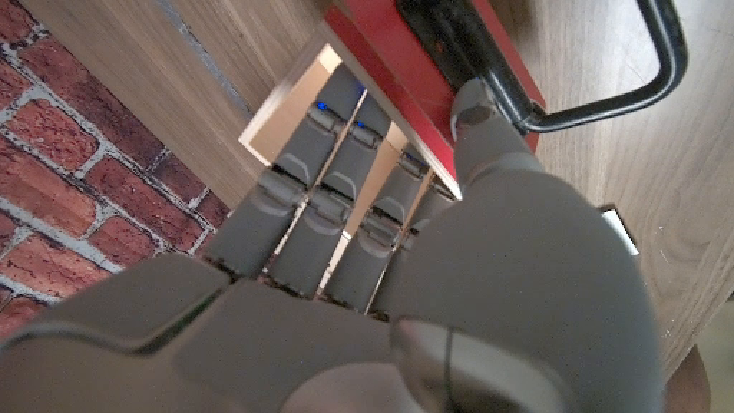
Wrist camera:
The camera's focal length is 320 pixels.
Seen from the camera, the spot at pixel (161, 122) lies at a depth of 505 millimetres.
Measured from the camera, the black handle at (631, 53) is 187 millimetres away.
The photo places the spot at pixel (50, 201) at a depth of 459 millimetres.
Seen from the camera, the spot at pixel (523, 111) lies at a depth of 132 millimetres.
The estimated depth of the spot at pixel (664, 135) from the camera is 210 millimetres.
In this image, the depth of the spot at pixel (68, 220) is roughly 473 millimetres.
